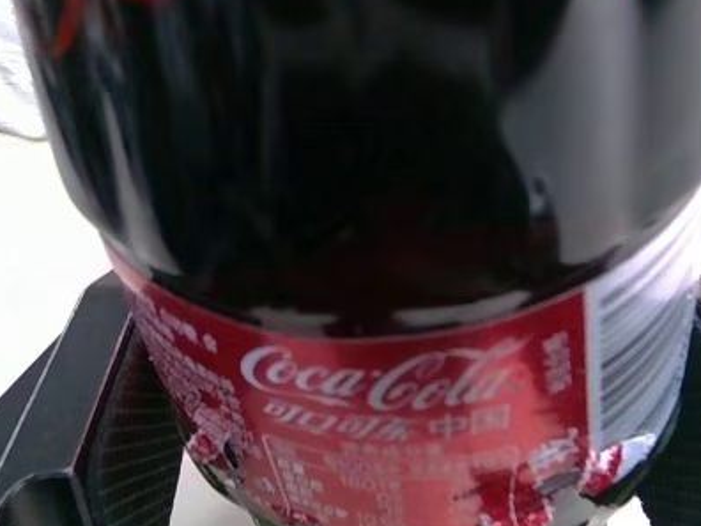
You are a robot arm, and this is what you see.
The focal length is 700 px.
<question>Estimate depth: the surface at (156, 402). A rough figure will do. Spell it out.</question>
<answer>seven centimetres</answer>
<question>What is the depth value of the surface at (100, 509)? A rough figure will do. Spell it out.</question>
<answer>six centimetres</answer>
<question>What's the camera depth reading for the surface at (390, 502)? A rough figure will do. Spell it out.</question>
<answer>six centimetres</answer>
